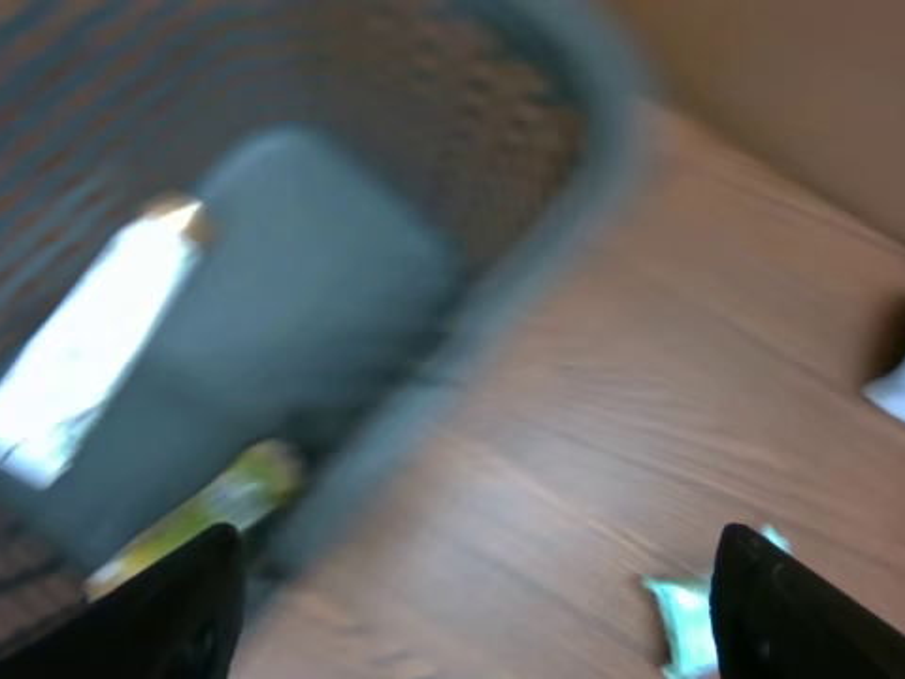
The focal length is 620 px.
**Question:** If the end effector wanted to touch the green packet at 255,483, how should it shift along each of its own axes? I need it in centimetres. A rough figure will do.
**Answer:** In gripper coordinates, the offset from the fingertips to the green packet at 255,483 is 14 cm to the left, 19 cm down and 24 cm forward.

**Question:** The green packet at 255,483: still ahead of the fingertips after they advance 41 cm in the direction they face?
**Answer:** no

